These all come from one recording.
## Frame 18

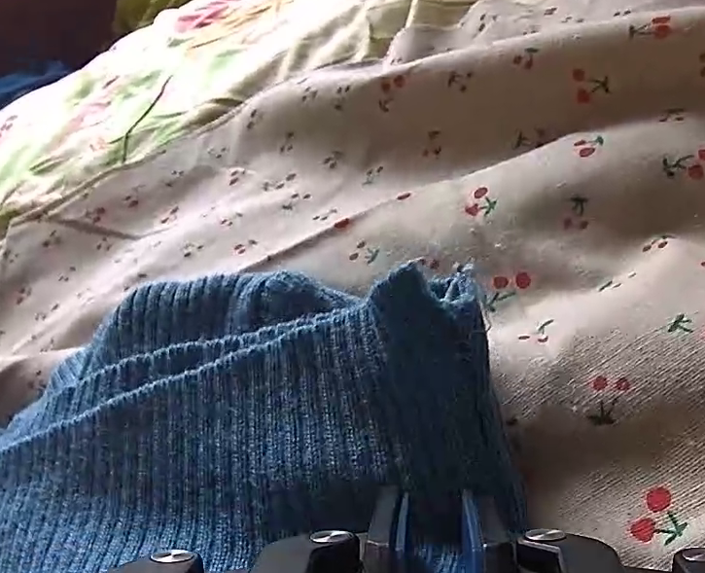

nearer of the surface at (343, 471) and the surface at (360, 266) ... The surface at (343, 471).
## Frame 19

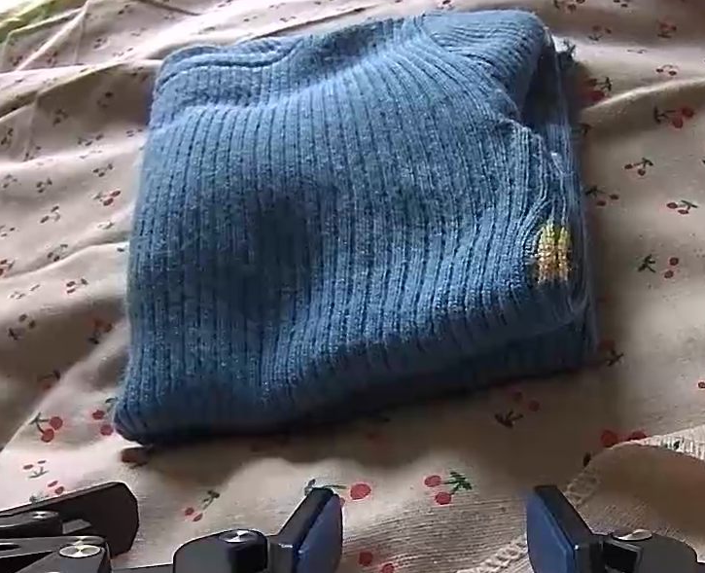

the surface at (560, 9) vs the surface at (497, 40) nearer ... The surface at (497, 40).
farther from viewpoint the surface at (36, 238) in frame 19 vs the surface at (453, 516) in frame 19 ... The surface at (36, 238) in frame 19.
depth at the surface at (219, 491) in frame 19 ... 21.3 cm.
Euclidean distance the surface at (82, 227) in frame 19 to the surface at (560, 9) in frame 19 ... 29.7 cm.
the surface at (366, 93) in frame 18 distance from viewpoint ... 34.9 cm.
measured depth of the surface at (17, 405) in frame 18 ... 29.8 cm.
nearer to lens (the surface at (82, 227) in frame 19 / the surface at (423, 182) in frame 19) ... The surface at (423, 182) in frame 19.
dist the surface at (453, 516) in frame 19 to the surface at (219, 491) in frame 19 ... 7.5 cm.
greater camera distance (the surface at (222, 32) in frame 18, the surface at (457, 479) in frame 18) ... The surface at (222, 32) in frame 18.
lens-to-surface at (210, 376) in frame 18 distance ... 20.6 cm.
